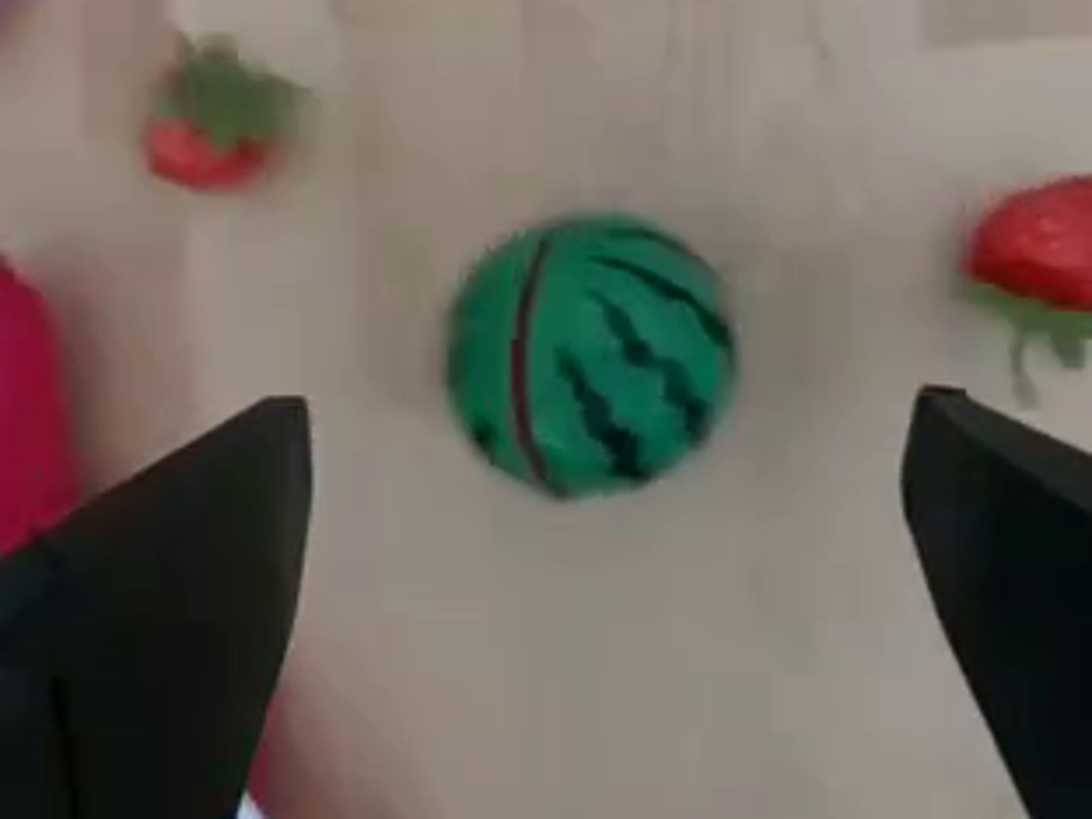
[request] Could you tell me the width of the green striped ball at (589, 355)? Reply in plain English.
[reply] About 0.06 metres.
